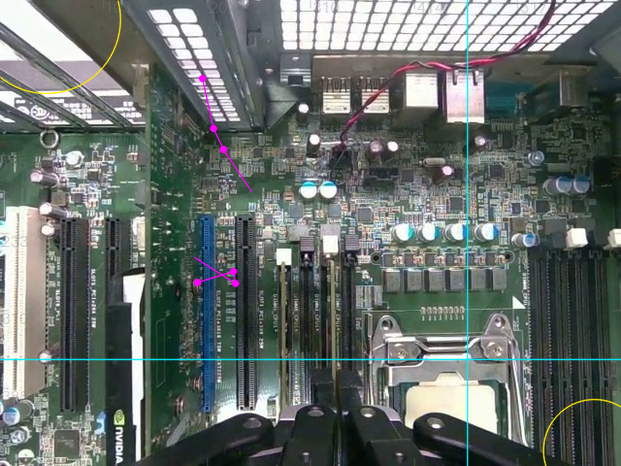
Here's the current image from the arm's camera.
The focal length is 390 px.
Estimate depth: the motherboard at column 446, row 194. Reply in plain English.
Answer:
Approximately 19.1 cm.
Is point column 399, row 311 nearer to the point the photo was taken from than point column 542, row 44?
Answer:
no
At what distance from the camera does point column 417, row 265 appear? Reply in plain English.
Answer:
Approximately 18.8 cm.
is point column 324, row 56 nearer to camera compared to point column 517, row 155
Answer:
yes
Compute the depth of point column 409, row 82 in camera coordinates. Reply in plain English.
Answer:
Looks like 16.4 cm.
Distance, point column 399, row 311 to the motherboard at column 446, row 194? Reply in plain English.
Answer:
I get 6.2 cm.
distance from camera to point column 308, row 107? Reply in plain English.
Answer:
About 18.1 cm from the camera.
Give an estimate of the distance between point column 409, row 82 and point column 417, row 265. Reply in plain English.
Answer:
Roughly 8.4 cm.
